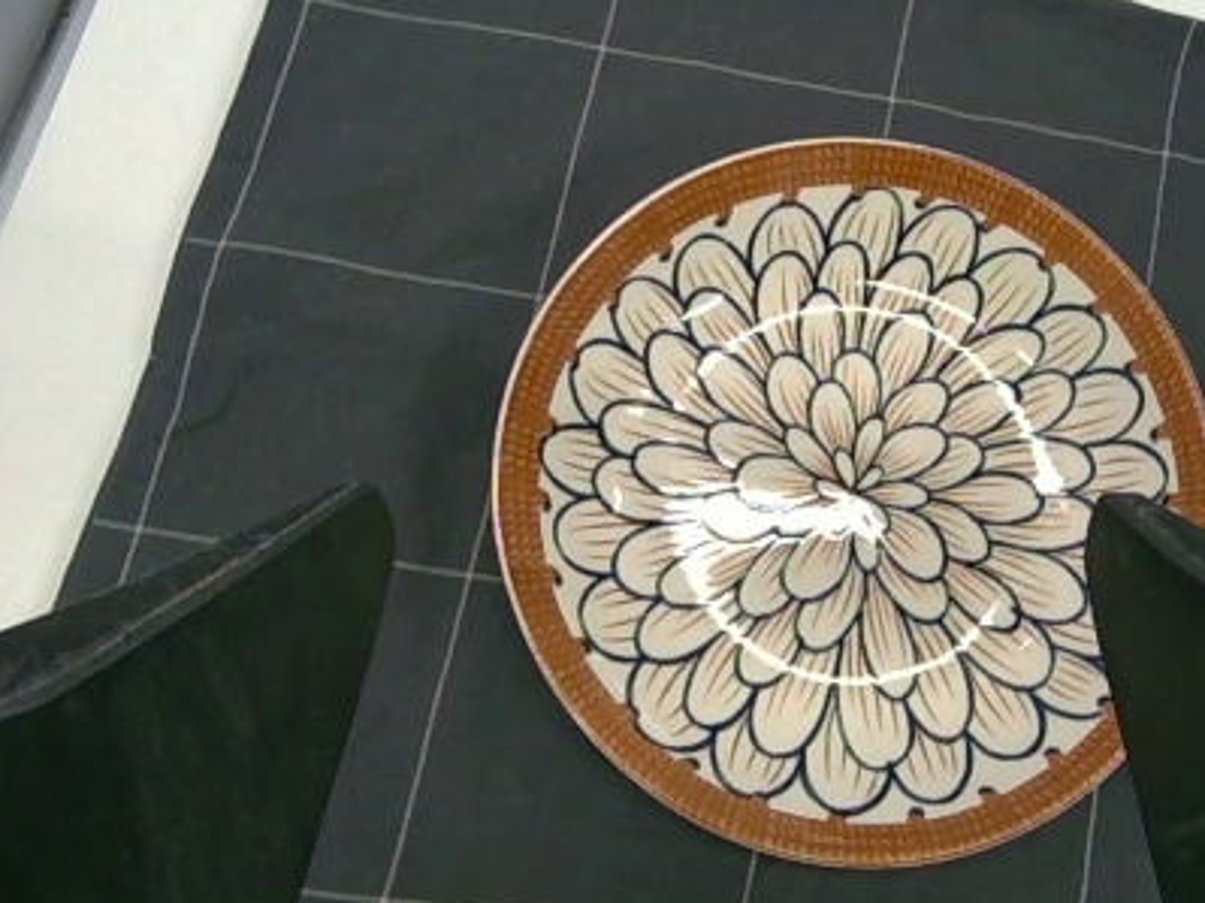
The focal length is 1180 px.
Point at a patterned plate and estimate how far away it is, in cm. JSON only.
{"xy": [825, 406], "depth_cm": 36.0}
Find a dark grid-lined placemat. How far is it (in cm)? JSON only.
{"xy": [496, 49], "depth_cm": 38.6}
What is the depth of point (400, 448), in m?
0.35
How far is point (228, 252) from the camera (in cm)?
35.9
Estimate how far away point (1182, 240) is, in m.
0.39
